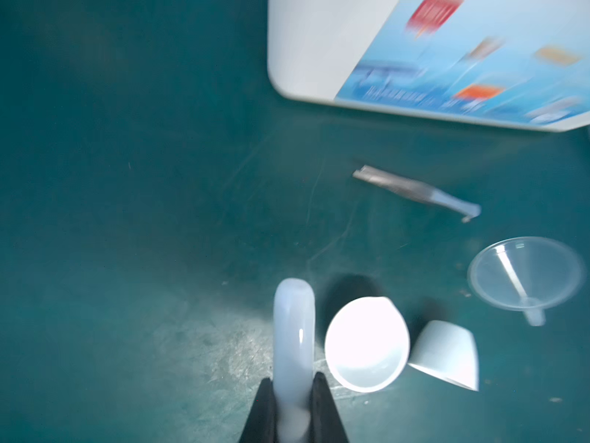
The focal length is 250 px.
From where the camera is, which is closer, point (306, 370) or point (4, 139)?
point (306, 370)

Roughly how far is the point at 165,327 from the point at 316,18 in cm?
20.2

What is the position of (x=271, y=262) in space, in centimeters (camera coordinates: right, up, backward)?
(-1.9, -3.1, -19.2)

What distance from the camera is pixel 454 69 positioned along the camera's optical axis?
0.541 ft

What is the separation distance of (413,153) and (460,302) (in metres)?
0.128

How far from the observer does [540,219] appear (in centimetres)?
23.7

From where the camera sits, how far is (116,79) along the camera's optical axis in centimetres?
18.3

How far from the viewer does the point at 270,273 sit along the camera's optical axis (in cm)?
19.1

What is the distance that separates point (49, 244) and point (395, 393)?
0.946ft

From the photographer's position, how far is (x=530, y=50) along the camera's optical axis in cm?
14.8

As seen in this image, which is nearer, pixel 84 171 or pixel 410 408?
pixel 84 171

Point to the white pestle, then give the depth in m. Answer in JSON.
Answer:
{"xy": [294, 325], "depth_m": 0.078}

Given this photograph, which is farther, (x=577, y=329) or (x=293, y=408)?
(x=577, y=329)

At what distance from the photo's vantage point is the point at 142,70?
186 mm

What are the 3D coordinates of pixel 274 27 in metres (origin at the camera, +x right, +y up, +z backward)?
(-0.012, 0.102, -0.151)

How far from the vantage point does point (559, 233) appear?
24.0 centimetres

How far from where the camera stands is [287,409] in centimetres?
7.4

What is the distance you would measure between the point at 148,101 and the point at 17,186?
0.103 m
